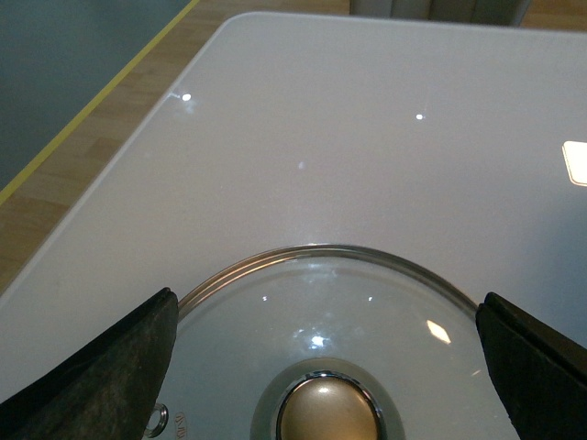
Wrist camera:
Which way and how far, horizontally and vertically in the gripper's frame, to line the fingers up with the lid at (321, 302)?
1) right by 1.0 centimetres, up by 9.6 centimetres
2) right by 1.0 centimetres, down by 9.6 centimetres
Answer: 2)
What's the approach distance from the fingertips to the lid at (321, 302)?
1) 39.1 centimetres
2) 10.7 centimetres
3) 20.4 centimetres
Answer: 2)
